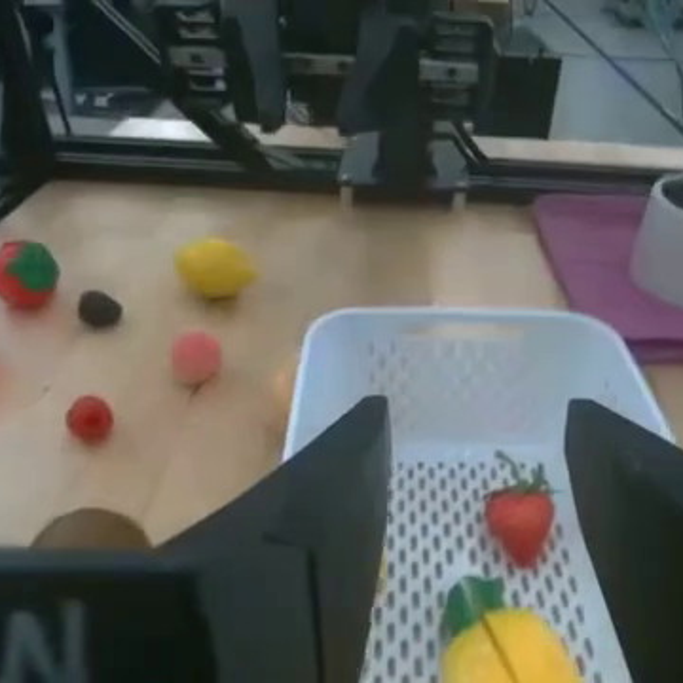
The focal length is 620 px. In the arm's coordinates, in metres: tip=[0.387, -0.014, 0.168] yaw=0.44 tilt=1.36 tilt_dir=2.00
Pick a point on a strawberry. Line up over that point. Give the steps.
Strawberry: pixel (520, 516)
Where the gripper would land: below the image
Gap right in the image ≈ 0.045 m
Gap up in the image ≈ 0.112 m
Image right, in the arm's axes = (cos(yaw), sin(yaw)) = (cos(0.44), sin(0.44)) = (0.905, 0.426)
Image up, in the arm's axes = (-sin(yaw), cos(yaw)) = (-0.426, 0.905)
Move = gap right · image right + gap up · image up = 0.045 · (0.905, 0.426) + 0.112 · (-0.426, 0.905) = (-0.007, 0.121) m
Target = tip + move = (0.387, -0.014) + (-0.007, 0.121) = (0.380, 0.107) m
Length of the move = √((-0.007)² + 0.121²) = 0.121 m
Already lined up (within 0.02 m)? 0.121 ≥ 0.02, so no
